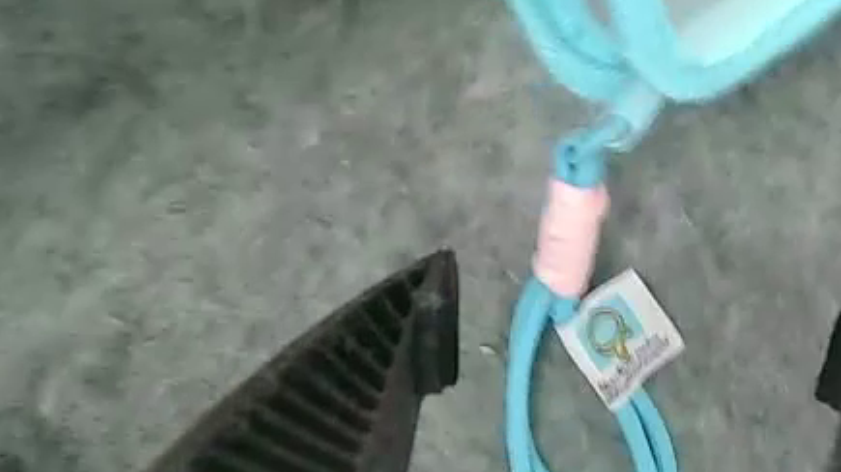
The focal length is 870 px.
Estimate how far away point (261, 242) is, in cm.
22.9
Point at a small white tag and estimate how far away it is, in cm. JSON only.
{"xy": [619, 337], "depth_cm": 24.3}
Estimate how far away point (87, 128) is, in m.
0.222
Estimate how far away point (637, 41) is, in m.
0.182
